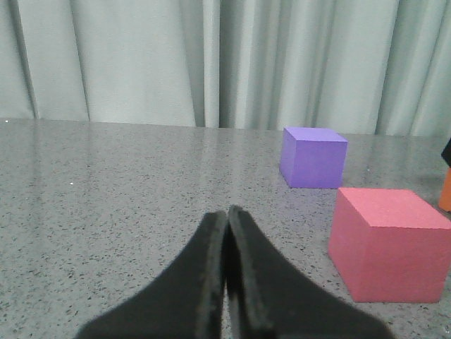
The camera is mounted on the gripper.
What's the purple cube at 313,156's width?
8.1 centimeters
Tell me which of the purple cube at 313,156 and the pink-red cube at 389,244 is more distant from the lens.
the purple cube
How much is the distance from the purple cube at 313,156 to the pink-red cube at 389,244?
18.6 centimeters
